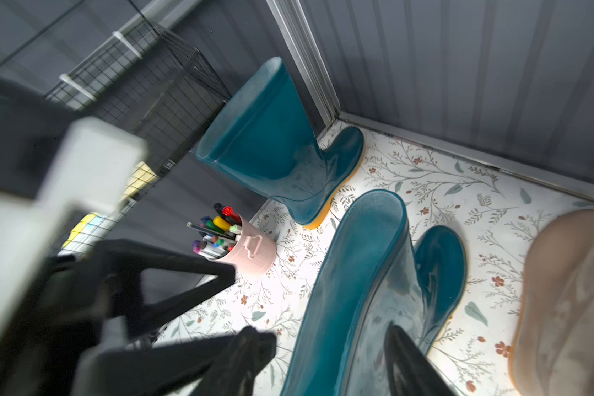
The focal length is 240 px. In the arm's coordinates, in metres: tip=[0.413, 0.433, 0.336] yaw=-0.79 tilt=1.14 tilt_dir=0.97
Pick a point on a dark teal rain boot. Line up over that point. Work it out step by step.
Dark teal rain boot: at (258, 142)
Going straight down, the gripper lands at: (413, 378)
Gap right in the picture ~ -0.128 m
Gap up in the picture ~ 0.241 m
Picture right, in the arm's axes = (cos(yaw), sin(yaw)) = (cos(-0.79), sin(-0.79)) = (0.704, -0.710)
Picture up, in the arm's axes = (-sin(yaw), cos(yaw)) = (0.710, 0.704)
Move = gap right * picture right + gap up * picture up = -0.128 * (0.704, -0.710) + 0.241 * (0.710, 0.704) = (0.081, 0.261) m
Target = tip + move = (0.413, 0.433) + (0.081, 0.261) = (0.494, 0.694) m
Length of the move = sqrt(0.081**2 + 0.261**2) = 0.273 m
Lined up already (within 0.02 m)? 0.273 >= 0.02, so no
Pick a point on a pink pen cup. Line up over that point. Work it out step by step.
Pink pen cup: at (253, 253)
Going straight down, the gripper lands at: (413, 378)
Gap right in the picture ~ -0.247 m
Gap up in the picture ~ 0.183 m
Picture right, in the arm's axes = (cos(yaw), sin(yaw)) = (cos(-0.79), sin(-0.79)) = (0.704, -0.710)
Picture up, in the arm's axes = (-sin(yaw), cos(yaw)) = (0.710, 0.704)
Move = gap right * picture right + gap up * picture up = -0.247 * (0.704, -0.710) + 0.183 * (0.710, 0.704) = (-0.044, 0.304) m
Target = tip + move = (0.413, 0.433) + (-0.044, 0.304) = (0.369, 0.737) m
Length of the move = sqrt((-0.044)**2 + 0.304**2) = 0.307 m
Lined up already (within 0.02 m)? 0.307 >= 0.02, so no
